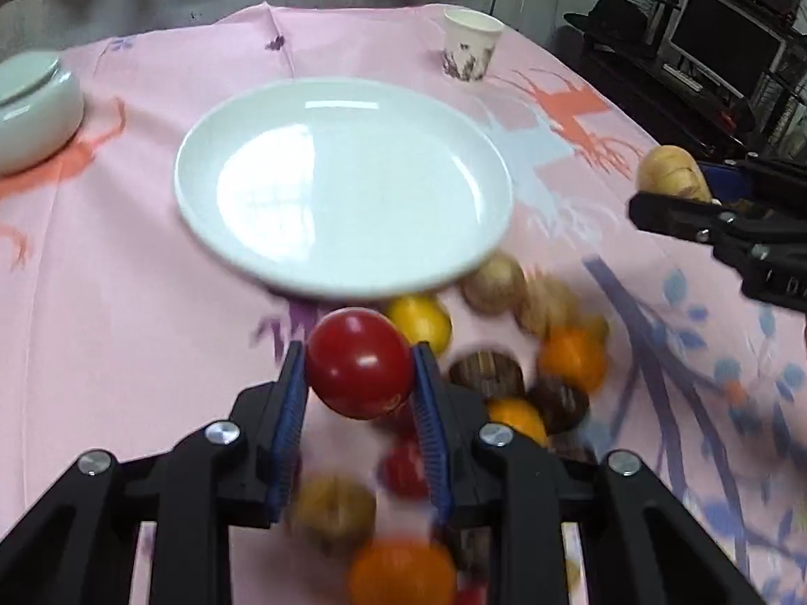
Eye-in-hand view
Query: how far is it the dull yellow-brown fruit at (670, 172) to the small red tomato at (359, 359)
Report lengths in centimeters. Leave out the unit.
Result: 15.4
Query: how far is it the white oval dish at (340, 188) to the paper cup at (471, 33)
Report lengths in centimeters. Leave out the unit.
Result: 25.7
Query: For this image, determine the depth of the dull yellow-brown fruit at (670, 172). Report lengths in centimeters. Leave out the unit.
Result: 14.9
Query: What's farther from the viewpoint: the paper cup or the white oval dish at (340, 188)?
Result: paper cup
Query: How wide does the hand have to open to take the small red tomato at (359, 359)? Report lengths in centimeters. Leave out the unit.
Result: 2.8
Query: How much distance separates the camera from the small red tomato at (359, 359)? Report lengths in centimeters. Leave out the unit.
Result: 10.9
